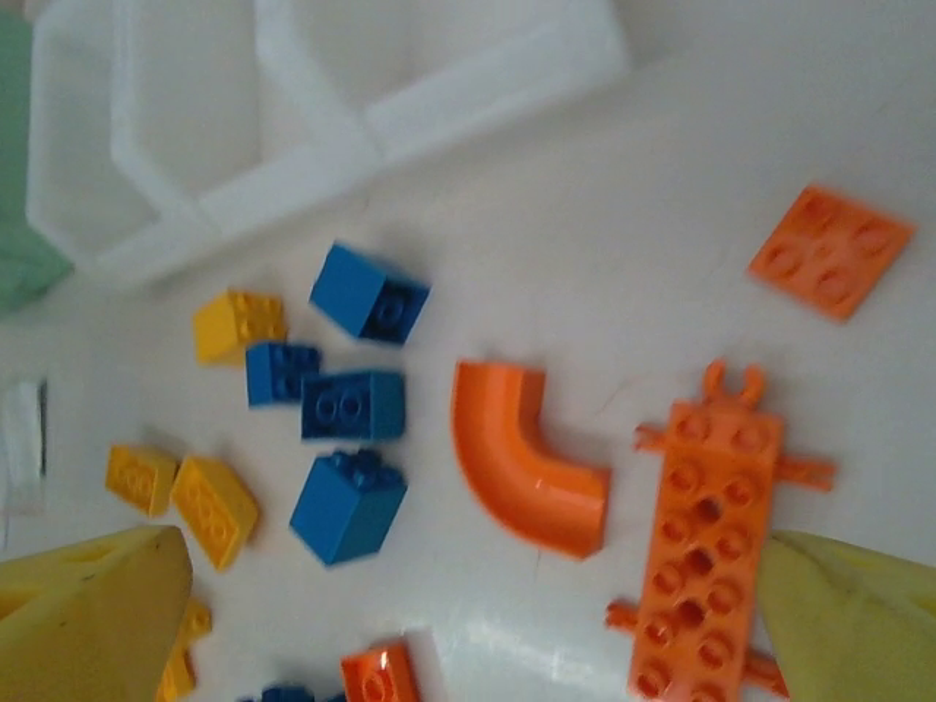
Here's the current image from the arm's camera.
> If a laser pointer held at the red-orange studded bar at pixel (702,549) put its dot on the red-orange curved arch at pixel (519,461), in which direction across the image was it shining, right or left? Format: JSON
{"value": "left"}
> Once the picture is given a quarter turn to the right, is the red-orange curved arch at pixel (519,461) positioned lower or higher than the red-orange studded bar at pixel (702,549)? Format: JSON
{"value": "higher"}
